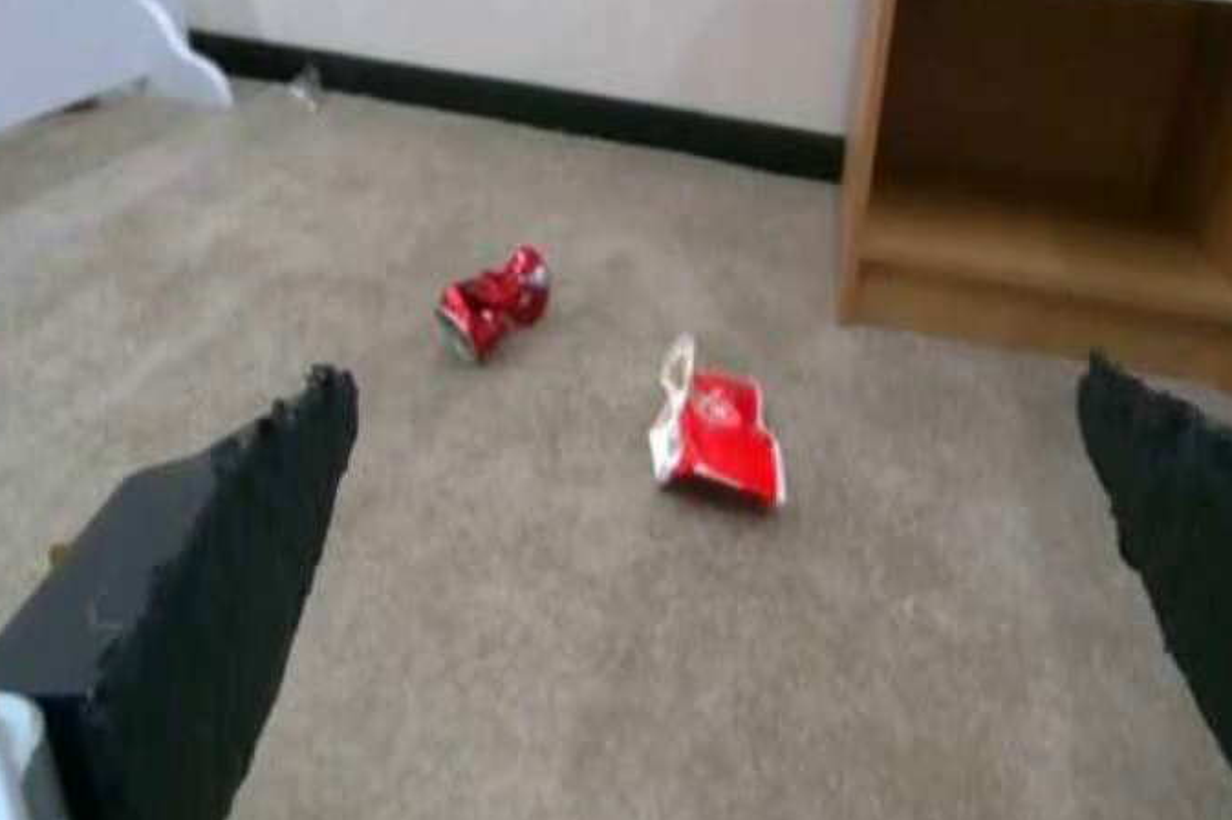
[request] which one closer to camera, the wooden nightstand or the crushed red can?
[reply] crushed red can
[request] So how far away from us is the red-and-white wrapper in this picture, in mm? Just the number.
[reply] 696
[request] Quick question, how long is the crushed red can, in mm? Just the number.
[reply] 116
